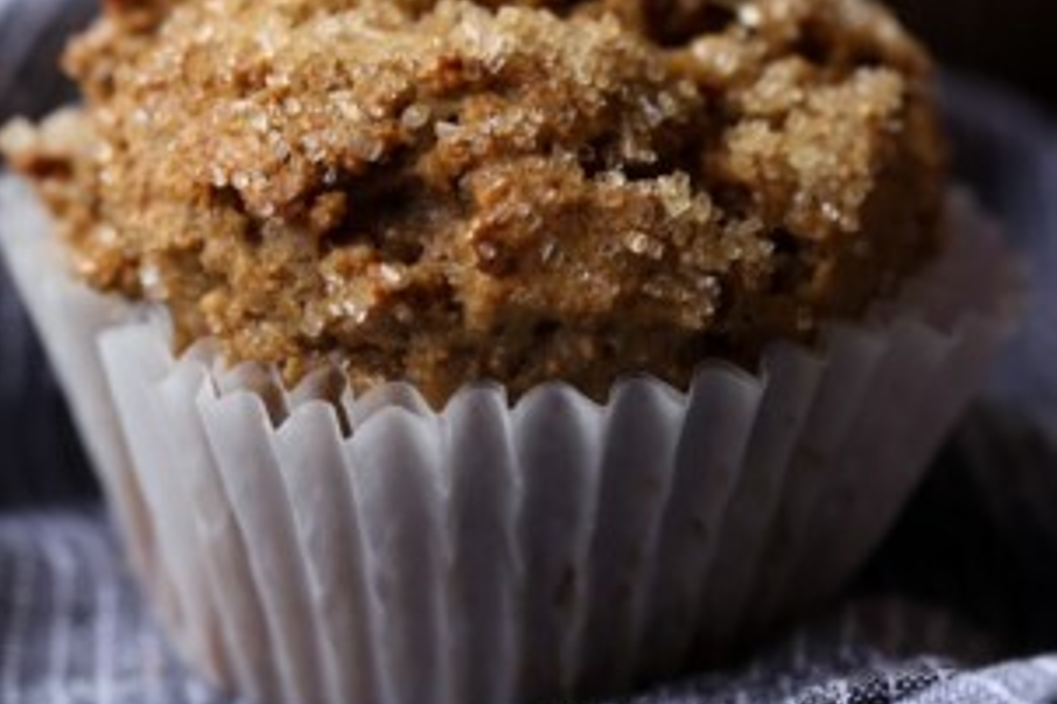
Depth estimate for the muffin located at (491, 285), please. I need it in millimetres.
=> 255 mm
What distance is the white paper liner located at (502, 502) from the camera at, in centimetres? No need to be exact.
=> 27 cm
